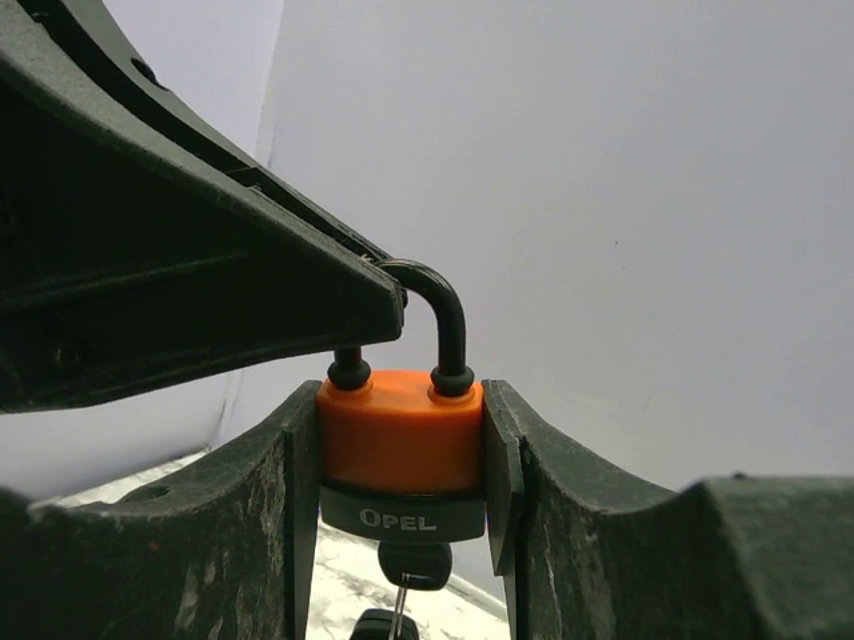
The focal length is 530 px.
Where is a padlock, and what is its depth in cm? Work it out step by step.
Pixel: (402, 430)
Endpoints: (316, 404), (482, 400)
Size in the image = √((482 - 316)² + (404 - 400)²) = 166 px
Real size ≈ 4.0 cm
Depth = focal length · real size / size in the image = 530 · 4.0 / 166 = 12.8 cm
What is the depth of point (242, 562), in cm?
7.3
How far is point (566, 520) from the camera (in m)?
0.07
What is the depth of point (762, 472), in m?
0.57
